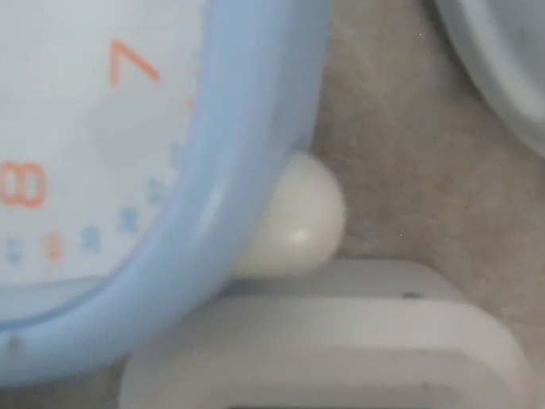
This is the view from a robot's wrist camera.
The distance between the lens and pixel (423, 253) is 9.2 cm.
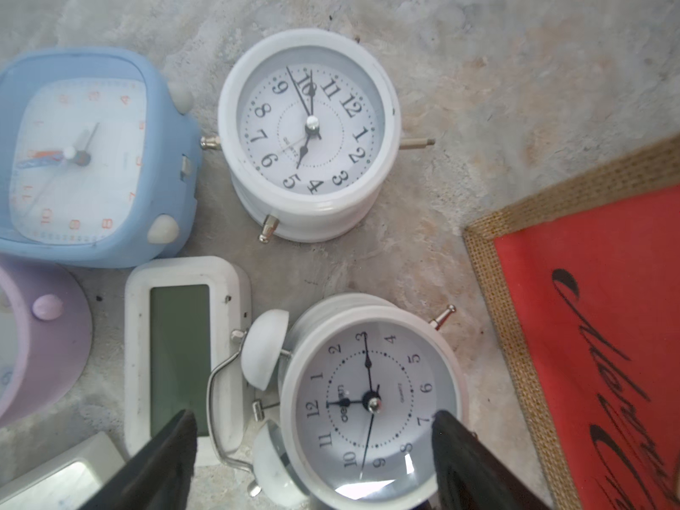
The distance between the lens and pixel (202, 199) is 16.2 cm.
